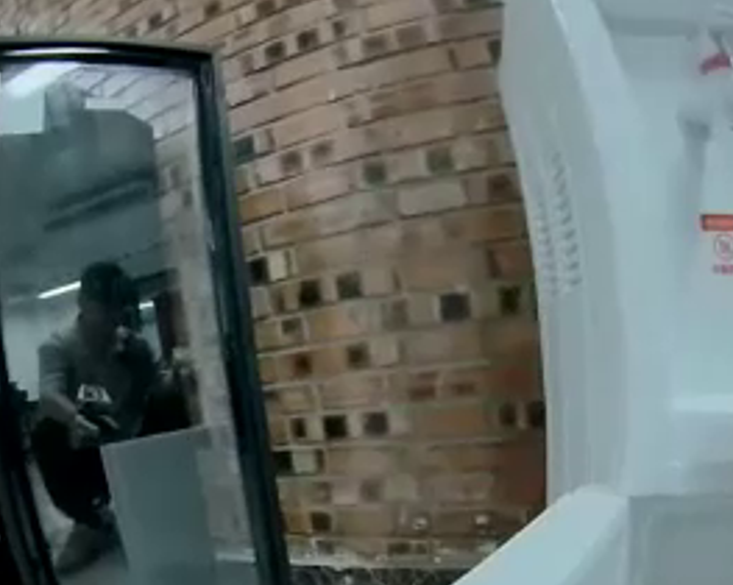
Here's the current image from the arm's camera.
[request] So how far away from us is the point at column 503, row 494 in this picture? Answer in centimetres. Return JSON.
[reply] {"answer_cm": 62.8}
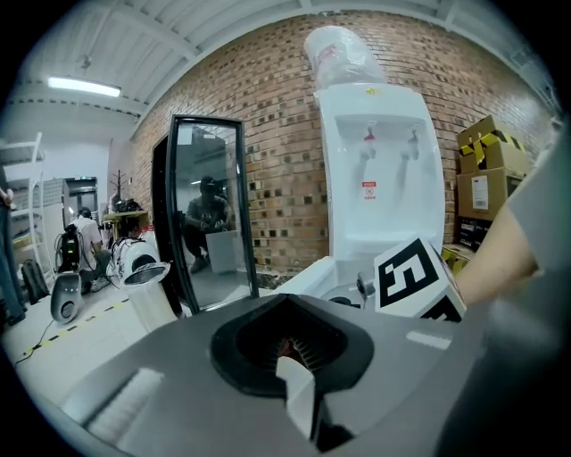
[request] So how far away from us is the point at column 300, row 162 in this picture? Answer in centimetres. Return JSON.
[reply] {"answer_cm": 68.8}
